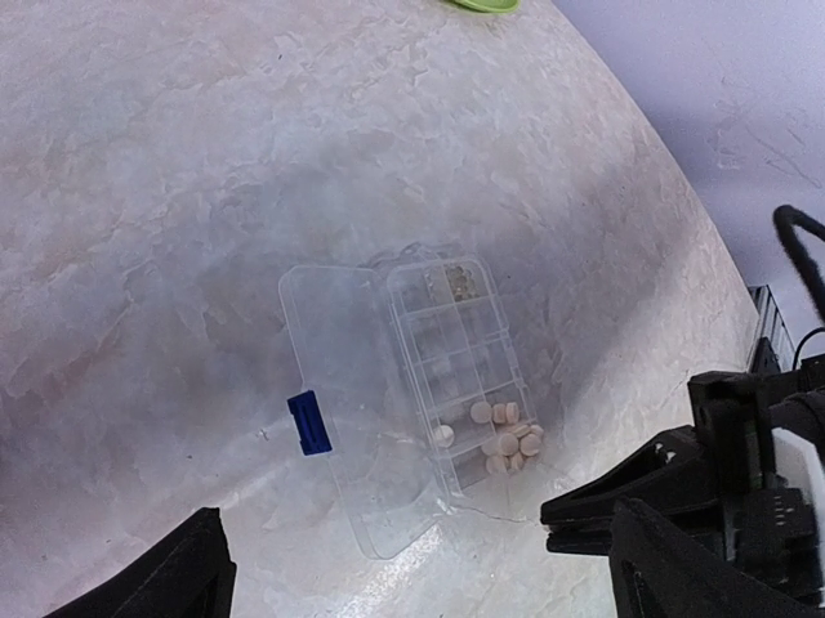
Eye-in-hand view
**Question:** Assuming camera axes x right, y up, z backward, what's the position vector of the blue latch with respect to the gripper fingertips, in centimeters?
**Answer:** -4.5, 1.1, -8.1

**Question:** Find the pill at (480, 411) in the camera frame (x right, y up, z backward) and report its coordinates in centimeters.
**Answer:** 3.8, -5.8, -25.6

